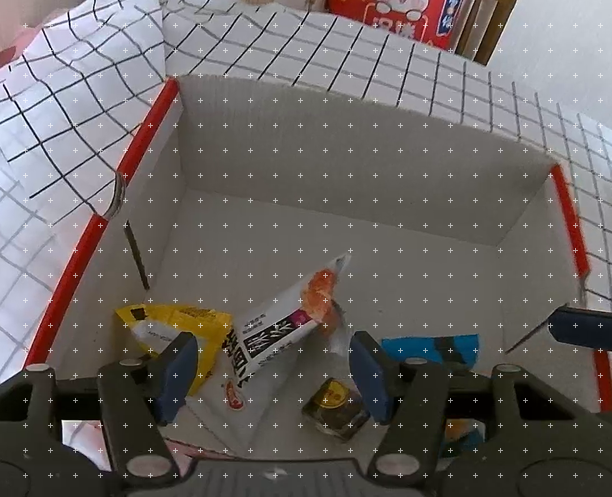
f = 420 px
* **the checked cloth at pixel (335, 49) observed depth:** 48.5 centimetres
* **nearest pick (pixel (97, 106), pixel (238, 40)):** pixel (97, 106)
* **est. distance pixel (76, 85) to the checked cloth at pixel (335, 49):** 30.7 centimetres
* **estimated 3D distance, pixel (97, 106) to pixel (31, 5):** 31.5 centimetres
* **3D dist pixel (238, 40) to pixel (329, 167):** 27.8 centimetres
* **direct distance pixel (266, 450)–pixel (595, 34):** 125.6 centimetres
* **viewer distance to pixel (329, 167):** 29.7 centimetres
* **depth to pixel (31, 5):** 45.7 centimetres
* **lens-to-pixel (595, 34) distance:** 85.6 centimetres
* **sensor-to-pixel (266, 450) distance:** 22.9 centimetres
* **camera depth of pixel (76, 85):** 35.7 centimetres
